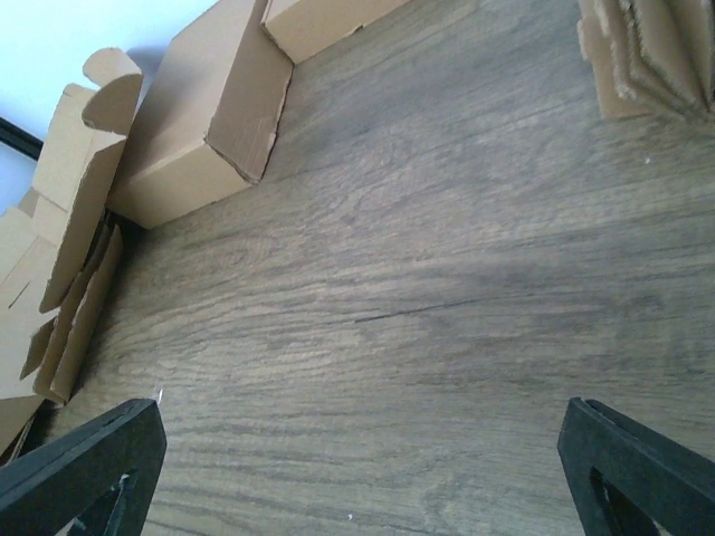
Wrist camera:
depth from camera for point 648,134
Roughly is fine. 20 centimetres.
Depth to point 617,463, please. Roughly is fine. 8 centimetres.
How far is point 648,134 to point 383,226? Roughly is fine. 15 centimetres.
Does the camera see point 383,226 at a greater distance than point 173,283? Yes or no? No.
